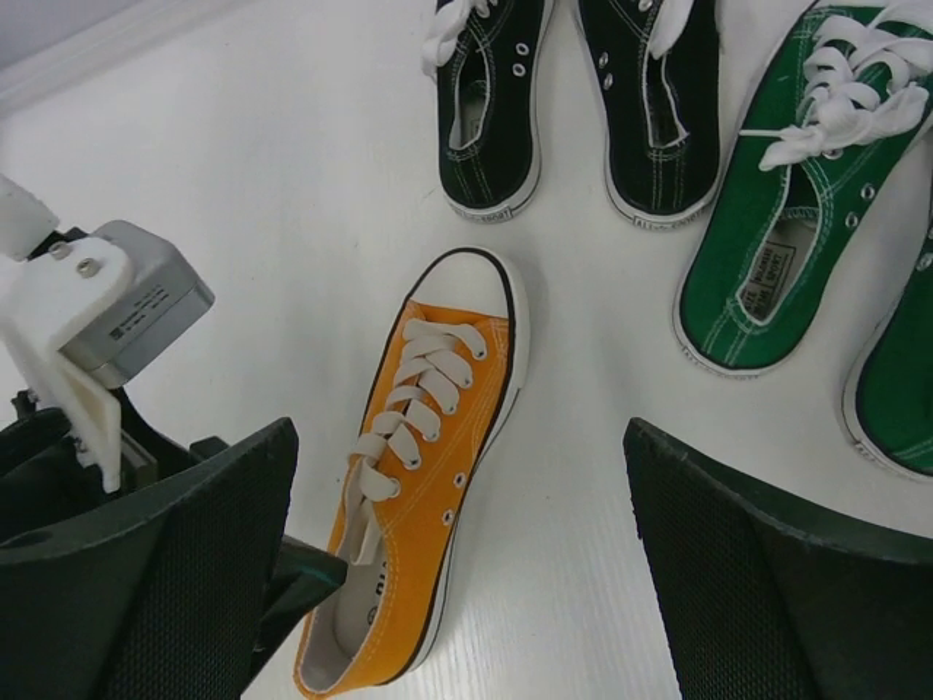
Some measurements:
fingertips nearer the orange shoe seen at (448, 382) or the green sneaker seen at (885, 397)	The orange shoe.
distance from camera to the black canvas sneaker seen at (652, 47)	12 inches.
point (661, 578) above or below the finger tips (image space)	Below.
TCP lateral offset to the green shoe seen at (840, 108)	Right 6 inches.
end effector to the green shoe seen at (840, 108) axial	6 inches.
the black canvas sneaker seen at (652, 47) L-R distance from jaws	Right 4 inches.
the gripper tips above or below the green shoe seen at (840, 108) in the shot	Below.
